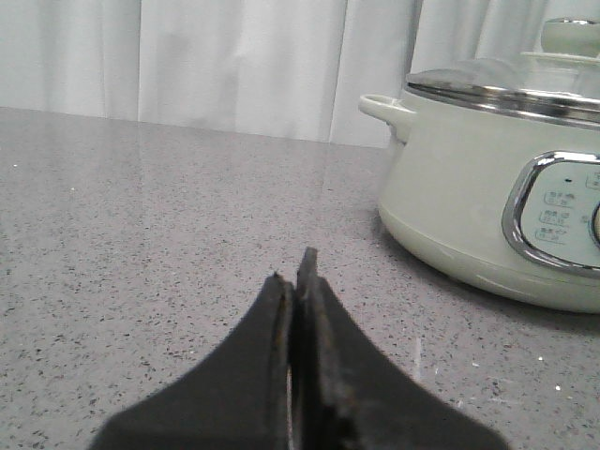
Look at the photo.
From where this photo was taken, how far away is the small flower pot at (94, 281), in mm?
The camera can't see the small flower pot from here.

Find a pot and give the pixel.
(487, 187)

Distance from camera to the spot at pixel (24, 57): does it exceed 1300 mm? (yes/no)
no

